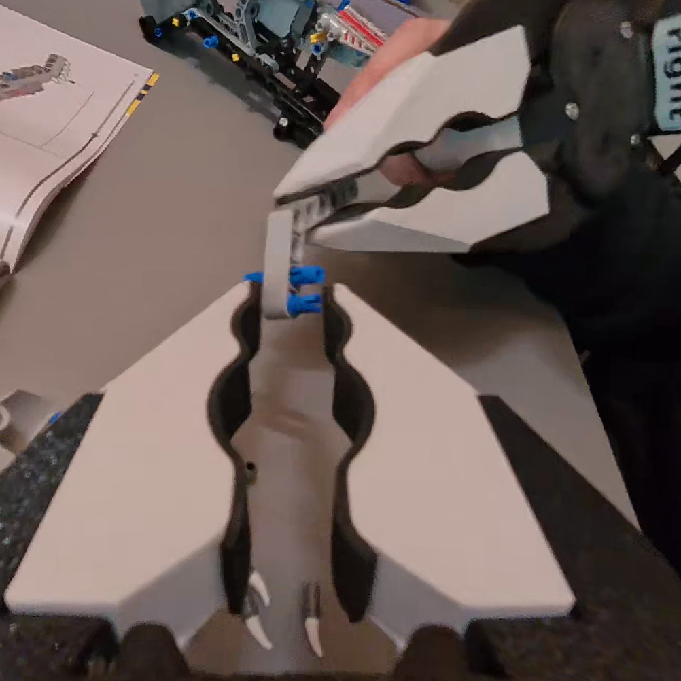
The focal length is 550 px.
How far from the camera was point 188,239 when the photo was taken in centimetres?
25.0

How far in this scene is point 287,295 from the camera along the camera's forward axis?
0.145 meters

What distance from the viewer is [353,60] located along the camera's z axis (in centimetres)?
33.7

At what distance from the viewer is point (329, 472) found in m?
0.205

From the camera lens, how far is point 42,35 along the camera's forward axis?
301mm

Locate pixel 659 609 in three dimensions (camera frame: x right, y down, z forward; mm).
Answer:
(36, 31, 67)

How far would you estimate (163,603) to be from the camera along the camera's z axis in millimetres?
63

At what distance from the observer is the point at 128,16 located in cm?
35.8

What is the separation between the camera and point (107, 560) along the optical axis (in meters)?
0.065

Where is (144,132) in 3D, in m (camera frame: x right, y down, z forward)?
(-0.108, -0.111, 0.287)

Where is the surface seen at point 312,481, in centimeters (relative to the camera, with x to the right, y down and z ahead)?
(-1.2, 5.2, 19.9)

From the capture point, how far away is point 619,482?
0.272m
